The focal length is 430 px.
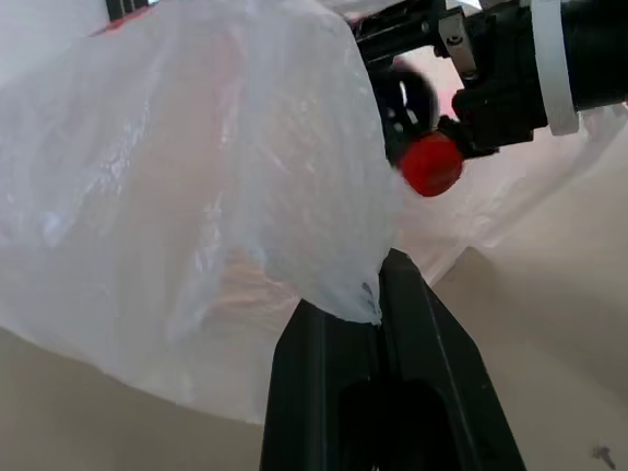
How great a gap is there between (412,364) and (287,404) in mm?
18

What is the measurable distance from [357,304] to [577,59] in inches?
6.19

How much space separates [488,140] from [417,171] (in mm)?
34

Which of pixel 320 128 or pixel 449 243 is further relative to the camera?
pixel 449 243

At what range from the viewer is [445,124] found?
0.196 m

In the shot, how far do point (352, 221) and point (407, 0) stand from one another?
0.435 feet

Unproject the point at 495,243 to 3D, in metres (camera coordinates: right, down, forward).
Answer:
(0.113, 0.005, 0.268)

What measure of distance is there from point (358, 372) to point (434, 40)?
5.91 inches

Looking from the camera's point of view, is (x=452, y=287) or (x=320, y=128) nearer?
(x=320, y=128)

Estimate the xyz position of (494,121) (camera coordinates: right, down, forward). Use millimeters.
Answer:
(78, -49, 185)

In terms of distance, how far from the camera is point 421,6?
0.537 ft

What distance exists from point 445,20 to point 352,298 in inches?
5.47

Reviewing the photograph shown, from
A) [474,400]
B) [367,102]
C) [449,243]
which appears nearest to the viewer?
[474,400]

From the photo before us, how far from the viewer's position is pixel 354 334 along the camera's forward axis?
0.214 feet

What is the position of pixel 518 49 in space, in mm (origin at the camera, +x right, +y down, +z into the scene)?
(82, -75, 171)

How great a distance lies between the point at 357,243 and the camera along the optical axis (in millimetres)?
72

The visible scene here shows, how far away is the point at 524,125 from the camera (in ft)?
0.600

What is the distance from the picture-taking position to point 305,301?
0.072 m

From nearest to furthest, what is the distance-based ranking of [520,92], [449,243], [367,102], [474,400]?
[474,400]
[367,102]
[520,92]
[449,243]

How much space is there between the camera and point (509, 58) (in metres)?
0.173

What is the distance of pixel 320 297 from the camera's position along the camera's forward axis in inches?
2.76

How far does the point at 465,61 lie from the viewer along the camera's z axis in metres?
0.173

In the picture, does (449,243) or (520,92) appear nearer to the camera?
(520,92)
